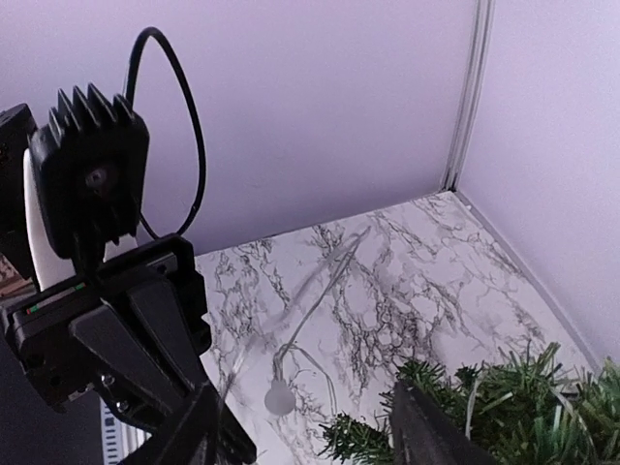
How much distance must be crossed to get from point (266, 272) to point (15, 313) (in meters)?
0.541

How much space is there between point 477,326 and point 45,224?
60.5cm

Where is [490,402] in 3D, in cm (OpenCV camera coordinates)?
(8.3, 7.6, 11.8)

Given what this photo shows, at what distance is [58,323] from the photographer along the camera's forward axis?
0.323 feet

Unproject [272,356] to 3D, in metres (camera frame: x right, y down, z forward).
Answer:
(-0.047, 0.203, 0.509)

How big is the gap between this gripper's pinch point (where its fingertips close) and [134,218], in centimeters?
8.3

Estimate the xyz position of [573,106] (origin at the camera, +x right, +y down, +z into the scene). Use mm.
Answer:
(459, -209, 405)

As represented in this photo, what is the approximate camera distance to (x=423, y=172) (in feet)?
2.548

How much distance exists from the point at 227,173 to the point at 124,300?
51.9cm

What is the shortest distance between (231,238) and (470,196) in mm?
584

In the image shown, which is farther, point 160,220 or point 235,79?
point 160,220

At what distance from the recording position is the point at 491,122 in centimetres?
61.8

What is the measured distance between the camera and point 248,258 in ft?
2.176

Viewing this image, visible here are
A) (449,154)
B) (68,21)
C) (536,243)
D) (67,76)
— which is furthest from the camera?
(449,154)

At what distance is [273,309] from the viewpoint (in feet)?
1.884

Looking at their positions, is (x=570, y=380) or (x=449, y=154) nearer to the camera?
(x=570, y=380)

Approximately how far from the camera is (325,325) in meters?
0.546

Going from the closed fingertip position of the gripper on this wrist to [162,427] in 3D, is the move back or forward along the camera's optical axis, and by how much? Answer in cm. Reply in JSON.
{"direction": "back", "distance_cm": 2.4}

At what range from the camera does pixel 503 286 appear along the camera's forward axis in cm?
56.8

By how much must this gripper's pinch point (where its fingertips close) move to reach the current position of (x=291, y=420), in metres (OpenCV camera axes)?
(-0.017, 0.225, 0.338)

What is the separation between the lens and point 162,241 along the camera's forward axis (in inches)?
6.04

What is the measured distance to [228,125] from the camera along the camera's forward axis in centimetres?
55.1

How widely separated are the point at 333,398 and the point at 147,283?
41.5cm

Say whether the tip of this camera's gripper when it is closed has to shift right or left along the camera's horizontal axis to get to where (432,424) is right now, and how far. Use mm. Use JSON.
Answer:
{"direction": "right", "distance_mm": 34}

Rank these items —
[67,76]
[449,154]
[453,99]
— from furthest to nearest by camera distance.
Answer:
[449,154]
[453,99]
[67,76]

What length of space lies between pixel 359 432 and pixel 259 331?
34.3cm

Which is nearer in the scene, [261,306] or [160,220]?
[261,306]
